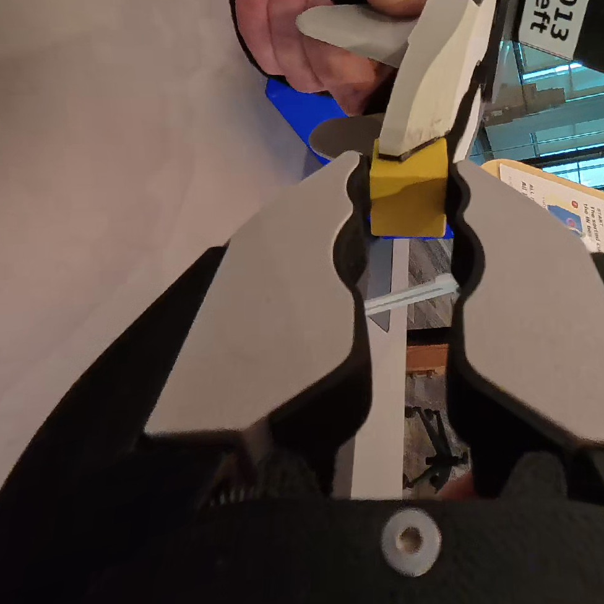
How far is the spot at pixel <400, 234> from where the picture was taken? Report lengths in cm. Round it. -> 13 cm.
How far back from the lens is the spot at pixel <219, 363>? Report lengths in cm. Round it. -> 8 cm.
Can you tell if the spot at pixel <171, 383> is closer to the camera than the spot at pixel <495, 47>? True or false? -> True.
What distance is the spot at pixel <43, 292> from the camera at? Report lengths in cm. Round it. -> 24 cm.
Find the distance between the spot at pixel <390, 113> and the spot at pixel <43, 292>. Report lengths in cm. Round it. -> 18 cm.
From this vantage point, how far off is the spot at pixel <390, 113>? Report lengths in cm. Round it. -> 12 cm.
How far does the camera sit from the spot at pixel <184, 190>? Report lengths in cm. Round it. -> 32 cm.
